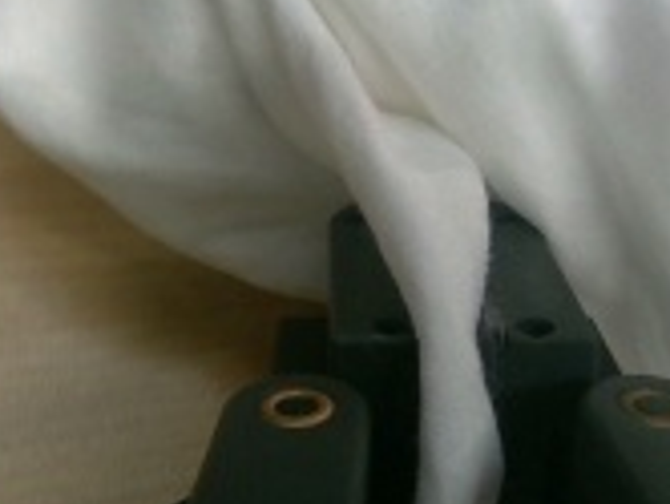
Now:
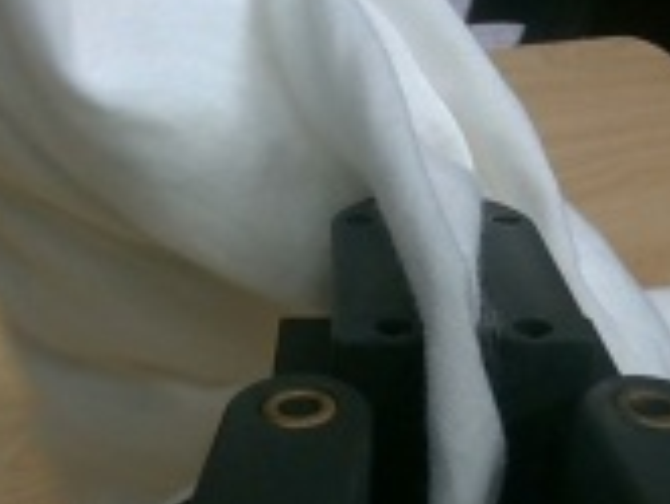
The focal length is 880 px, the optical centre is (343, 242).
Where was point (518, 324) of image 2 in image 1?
on the gripper
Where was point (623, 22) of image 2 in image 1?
out of view
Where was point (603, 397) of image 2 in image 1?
on the gripper
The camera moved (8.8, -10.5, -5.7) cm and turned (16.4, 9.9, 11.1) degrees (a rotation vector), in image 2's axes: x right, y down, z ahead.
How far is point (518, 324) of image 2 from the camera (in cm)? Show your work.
Match in image 1: it moves with the camera, so can't triangulate
Depth by eye ~ 8.5 cm
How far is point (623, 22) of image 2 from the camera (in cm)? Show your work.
Match in image 1: out of view, so can't triangulate
Depth by eye ~ 147.3 cm
